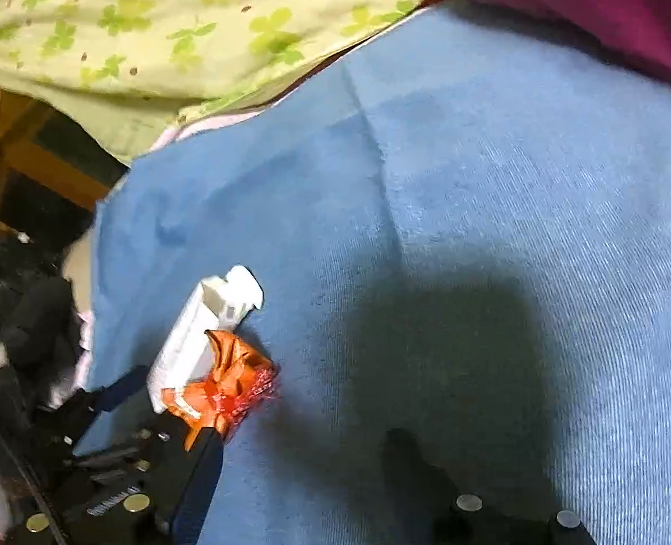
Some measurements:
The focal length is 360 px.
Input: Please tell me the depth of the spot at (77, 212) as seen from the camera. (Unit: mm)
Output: Around 769 mm.
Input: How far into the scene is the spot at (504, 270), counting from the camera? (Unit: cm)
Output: About 12.8 cm from the camera.
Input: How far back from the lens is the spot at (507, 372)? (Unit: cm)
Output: 10.8 cm or so.
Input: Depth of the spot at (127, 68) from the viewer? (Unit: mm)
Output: Its depth is about 535 mm.
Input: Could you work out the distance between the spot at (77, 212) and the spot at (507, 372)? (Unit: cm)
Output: They're about 102.2 cm apart.
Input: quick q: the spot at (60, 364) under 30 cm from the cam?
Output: no
